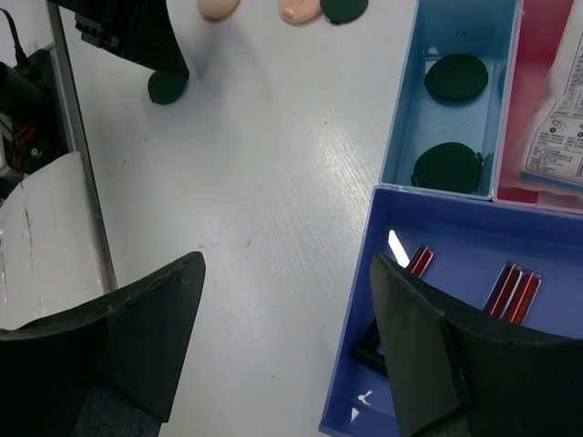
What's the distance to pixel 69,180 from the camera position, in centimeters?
Approximately 44.1 cm.
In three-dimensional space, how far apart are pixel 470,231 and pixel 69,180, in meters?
About 0.455 m.
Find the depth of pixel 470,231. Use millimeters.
Looks like 290 mm.
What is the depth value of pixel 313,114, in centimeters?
Roughly 37.0 cm from the viewpoint.
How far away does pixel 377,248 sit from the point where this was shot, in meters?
It's about 0.294 m away.
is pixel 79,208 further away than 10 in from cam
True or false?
True.
